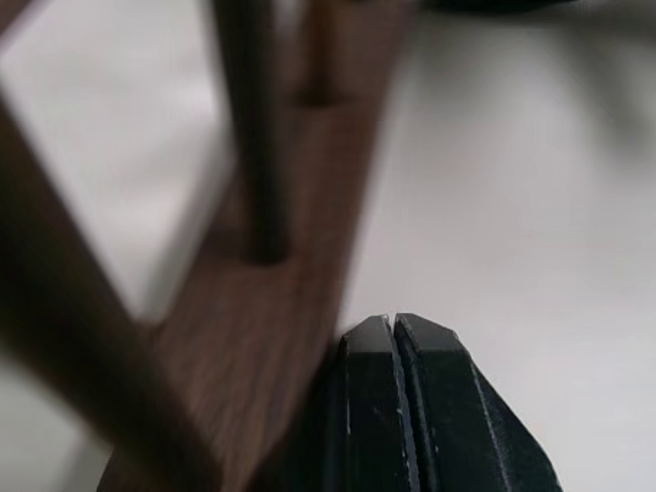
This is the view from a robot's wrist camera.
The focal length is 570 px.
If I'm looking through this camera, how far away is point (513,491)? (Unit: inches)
It's 2.2 in away.
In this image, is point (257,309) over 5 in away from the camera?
no
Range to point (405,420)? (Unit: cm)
Approximately 6.4 cm.
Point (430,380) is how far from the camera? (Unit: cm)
Somewhere near 6.8 cm.
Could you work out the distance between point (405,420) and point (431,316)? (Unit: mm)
They're about 37 mm apart.
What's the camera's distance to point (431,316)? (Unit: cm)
About 9.9 cm.
